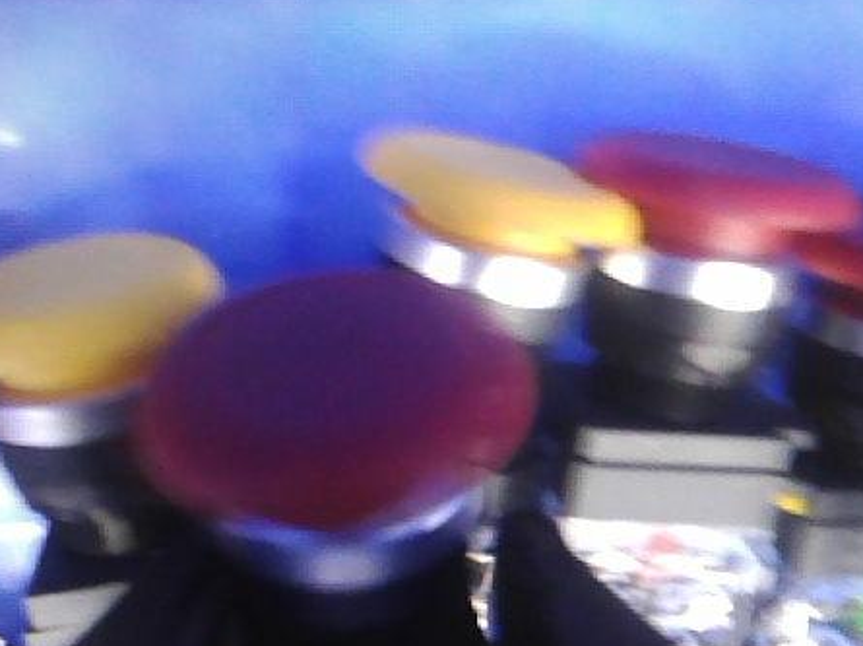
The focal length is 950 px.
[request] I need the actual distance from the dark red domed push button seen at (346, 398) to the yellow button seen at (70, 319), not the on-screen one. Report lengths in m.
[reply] Around 0.042m.
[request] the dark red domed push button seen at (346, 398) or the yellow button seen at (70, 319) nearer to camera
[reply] The dark red domed push button.
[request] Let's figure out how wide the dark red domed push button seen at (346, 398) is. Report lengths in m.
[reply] Around 0.041m.
